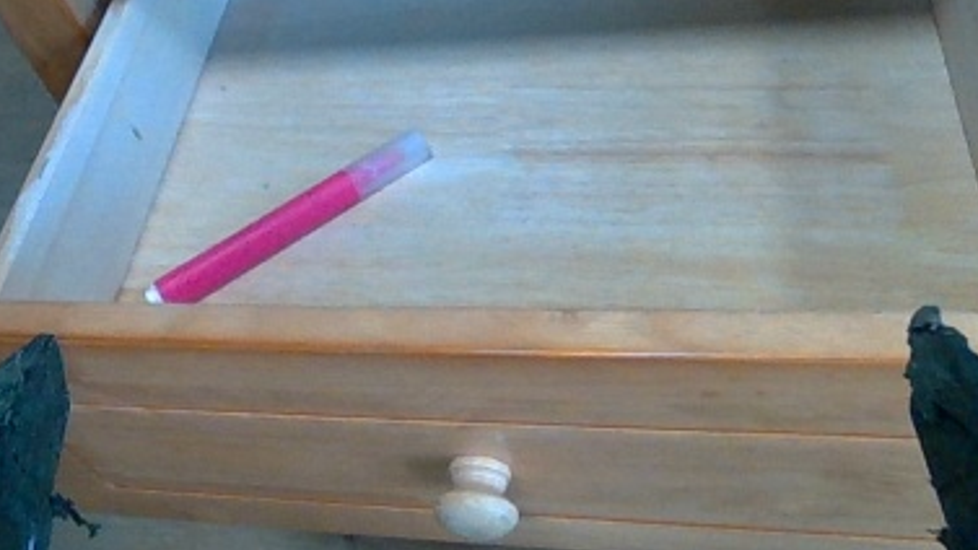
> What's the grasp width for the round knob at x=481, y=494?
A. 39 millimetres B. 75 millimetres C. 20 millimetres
C
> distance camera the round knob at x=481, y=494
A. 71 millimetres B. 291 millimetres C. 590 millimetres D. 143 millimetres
B
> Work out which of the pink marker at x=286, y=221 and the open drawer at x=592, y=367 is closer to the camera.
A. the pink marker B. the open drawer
B
